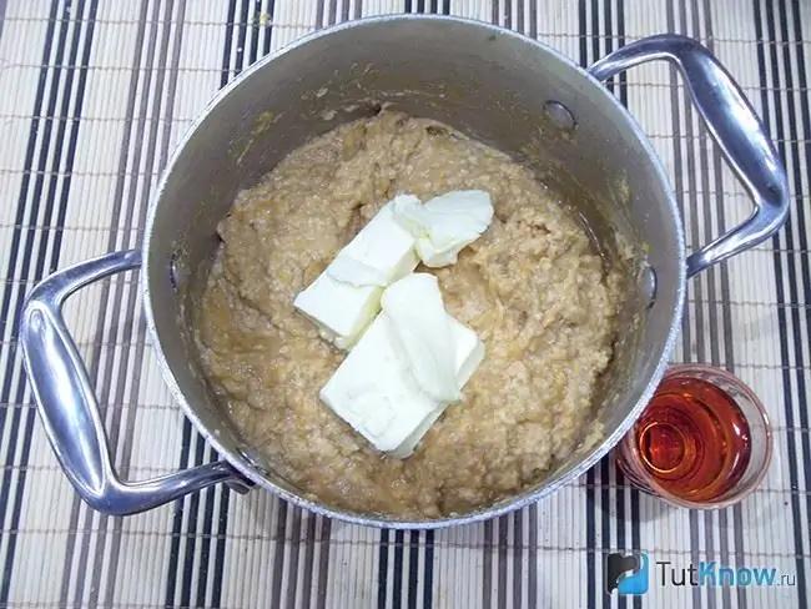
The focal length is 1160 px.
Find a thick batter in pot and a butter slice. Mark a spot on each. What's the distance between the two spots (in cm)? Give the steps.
Thick batter in pot: at (483, 291), depth ≈ 50.6 cm
Butter slice: at (392, 387), depth ≈ 47.1 cm
Offset across the image ≈ 5.6 cm
Depth offset = 50.6 − 47.1 = 3.5 cm
Total distance = √(offset across the image² + depth offset²) = √(5.6² + 3.5²) = 6.6 cm
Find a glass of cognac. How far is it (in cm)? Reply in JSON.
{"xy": [698, 439], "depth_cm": 51.8}
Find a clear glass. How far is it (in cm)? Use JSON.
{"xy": [756, 441], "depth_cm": 49.2}
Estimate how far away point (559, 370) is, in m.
0.491
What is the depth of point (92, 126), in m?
0.577
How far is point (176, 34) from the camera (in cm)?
59.2
